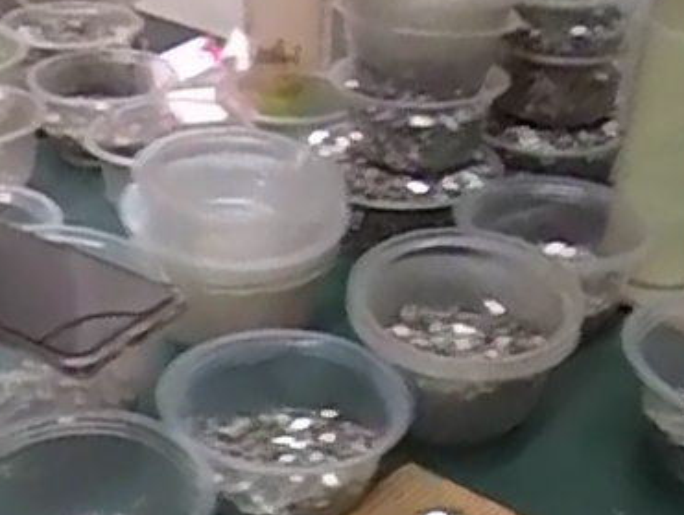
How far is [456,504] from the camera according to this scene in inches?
21.32

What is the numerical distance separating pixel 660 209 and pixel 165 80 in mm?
410

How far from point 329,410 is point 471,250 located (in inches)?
5.10

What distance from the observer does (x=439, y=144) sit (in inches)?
28.77

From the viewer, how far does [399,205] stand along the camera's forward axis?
0.717 metres

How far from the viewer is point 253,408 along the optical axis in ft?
1.964

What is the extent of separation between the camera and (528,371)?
57.4cm

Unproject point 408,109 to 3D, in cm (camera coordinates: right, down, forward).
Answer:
(4.0, -8.9, 71.8)

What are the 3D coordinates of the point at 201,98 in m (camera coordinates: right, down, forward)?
(-0.105, -0.118, 0.872)

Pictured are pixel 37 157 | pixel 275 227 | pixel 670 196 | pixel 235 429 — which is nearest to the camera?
pixel 235 429

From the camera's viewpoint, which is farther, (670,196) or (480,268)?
(670,196)

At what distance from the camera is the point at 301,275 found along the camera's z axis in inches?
25.10

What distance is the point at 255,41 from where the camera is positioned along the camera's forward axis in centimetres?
101.0

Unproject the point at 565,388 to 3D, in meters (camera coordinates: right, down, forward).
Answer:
(0.130, 0.076, 0.683)

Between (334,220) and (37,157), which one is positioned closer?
(334,220)

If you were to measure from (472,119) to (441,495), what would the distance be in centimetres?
26.9

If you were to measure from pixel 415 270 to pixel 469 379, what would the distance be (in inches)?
4.32

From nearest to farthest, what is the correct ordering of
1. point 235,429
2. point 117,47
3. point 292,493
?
point 292,493
point 235,429
point 117,47

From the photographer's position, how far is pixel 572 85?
78.3 cm

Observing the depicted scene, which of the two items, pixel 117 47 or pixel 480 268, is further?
pixel 117 47

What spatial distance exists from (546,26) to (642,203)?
5.19 inches

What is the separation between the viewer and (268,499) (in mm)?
526

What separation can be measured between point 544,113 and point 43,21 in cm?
46.9
